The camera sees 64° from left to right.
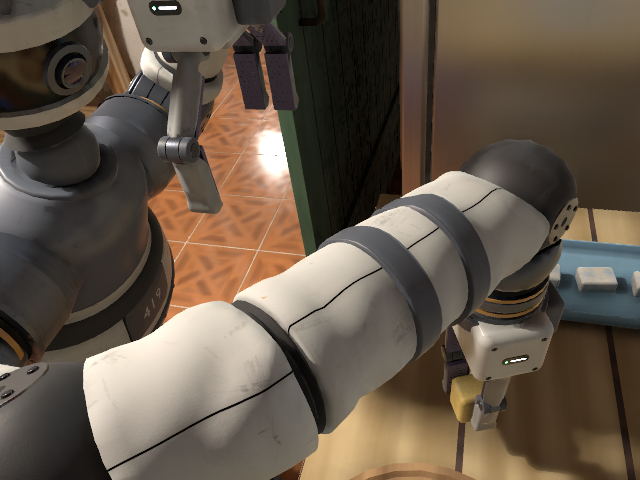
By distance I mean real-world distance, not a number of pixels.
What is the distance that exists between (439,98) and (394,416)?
63.8 centimetres

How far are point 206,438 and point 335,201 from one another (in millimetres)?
1173

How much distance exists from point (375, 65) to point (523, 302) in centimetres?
138.0

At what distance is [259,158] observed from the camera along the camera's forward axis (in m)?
2.35

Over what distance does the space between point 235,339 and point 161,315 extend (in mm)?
526

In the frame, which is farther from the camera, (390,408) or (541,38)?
(541,38)

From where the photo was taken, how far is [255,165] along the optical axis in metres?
2.31

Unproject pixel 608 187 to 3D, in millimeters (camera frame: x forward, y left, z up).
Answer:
(999, -562, 102)

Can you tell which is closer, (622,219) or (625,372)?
(625,372)

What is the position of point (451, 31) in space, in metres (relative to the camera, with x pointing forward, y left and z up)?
(0.872, -0.223, 0.354)

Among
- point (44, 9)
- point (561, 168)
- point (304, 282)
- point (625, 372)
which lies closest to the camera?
point (304, 282)

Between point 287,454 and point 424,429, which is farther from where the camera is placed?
point 424,429

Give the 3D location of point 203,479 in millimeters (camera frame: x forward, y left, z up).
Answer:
(174, 40, -81)

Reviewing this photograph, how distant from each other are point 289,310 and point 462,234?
0.09 m

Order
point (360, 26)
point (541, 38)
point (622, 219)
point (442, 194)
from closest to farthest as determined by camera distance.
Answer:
1. point (442, 194)
2. point (622, 219)
3. point (541, 38)
4. point (360, 26)

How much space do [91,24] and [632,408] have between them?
59.5 cm

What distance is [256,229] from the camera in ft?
6.54

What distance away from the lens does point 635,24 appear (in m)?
0.79

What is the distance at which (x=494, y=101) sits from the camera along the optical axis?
938mm

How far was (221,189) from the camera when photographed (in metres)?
2.21

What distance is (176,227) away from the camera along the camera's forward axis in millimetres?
2061

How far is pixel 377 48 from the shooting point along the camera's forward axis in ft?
5.18

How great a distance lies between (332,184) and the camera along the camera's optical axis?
50.61 inches
